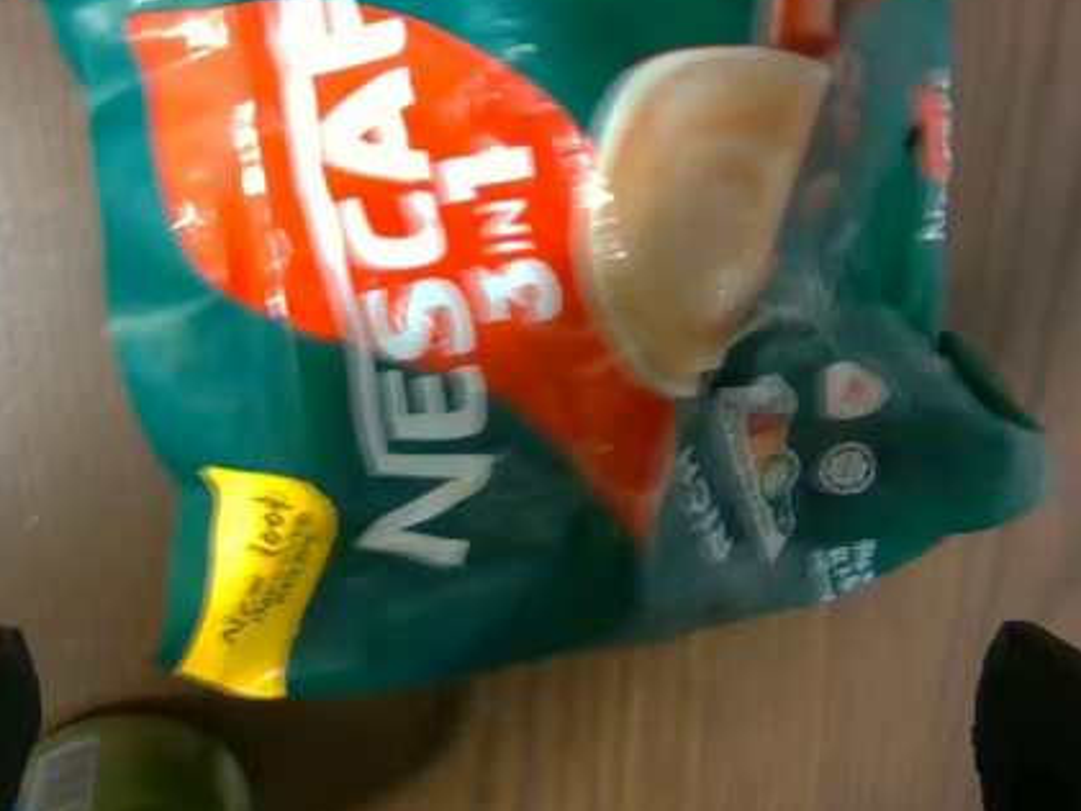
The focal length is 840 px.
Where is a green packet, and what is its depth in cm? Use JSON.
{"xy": [563, 396], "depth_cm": 14.5}
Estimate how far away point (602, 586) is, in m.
0.153
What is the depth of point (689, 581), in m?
0.163
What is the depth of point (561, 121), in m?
0.127
